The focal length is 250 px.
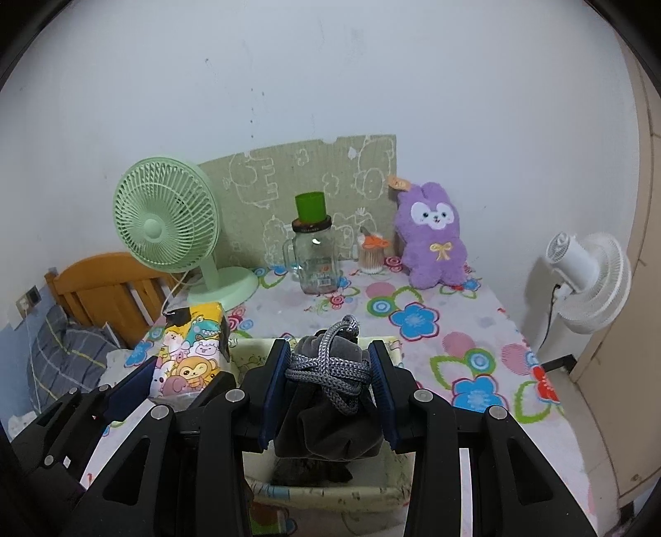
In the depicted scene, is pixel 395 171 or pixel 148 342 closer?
pixel 148 342

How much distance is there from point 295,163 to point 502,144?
49.0 cm

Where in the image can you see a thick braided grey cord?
(331,372)

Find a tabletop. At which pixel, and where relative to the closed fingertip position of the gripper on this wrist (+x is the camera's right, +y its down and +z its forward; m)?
[454, 338], offset (0.188, 0.046, 0.214)

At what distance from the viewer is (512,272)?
602 mm

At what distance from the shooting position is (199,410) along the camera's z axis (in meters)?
0.073

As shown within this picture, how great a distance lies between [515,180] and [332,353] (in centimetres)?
65.8

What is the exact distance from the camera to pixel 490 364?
11.36 inches

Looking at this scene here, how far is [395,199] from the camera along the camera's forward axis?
20.71 inches

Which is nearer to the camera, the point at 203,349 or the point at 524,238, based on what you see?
the point at 203,349

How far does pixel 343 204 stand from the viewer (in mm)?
539

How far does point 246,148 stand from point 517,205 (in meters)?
0.670

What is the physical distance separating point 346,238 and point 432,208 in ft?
0.688

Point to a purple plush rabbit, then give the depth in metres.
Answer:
[432, 238], 0.438 metres

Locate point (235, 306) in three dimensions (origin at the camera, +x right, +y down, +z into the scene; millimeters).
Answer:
(-187, 46, 486)

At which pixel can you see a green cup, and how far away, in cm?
[312,210], 41.6 cm

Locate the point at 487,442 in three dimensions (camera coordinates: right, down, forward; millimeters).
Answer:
(47, 48, 54)

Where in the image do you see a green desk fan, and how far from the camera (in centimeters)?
[173,232], 33.9 centimeters

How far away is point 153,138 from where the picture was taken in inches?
17.30

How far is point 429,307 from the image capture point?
41.2 cm

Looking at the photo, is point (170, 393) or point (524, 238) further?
point (524, 238)

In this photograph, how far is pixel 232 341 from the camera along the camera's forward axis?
0.254 metres
